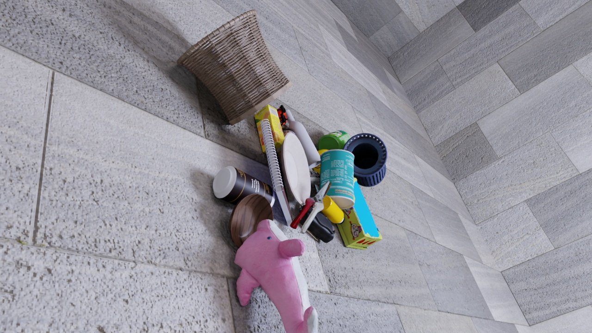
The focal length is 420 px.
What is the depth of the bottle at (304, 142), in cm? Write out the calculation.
Edges: (287, 109), (316, 166)
True span: about 19.6 cm
Span in pixels = sqrt((316 - 287)^2 + (166 - 109)^2) = 64 px
Depth = focal length * true span / span in pixels = 420 * 19.6 / 64 = 128.6 cm
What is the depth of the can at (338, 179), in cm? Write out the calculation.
Edges: (340, 149), (341, 209)
True span: about 17.0 cm
Span in pixels = sqrt((341 - 340)^2 + (209 - 149)^2) = 60 px
Depth = focal length * true span / span in pixels = 420 * 17.0 / 60 = 119.0 cm
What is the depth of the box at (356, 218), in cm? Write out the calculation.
Edges: (354, 177), (381, 239)
True span: about 20.2 cm
Span in pixels = sqrt((381 - 354)^2 + (239 - 177)^2) = 68 px
Depth = focal length * true span / span in pixels = 420 * 20.2 / 68 = 124.8 cm
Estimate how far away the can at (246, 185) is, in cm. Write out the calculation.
Edges: (213, 178), (274, 202)
True span: about 13.9 cm
Span in pixels = sqrt((274 - 213)^2 + (202 - 178)^2) = 66 px
Depth = focal length * true span / span in pixels = 420 * 13.9 / 66 = 88.5 cm
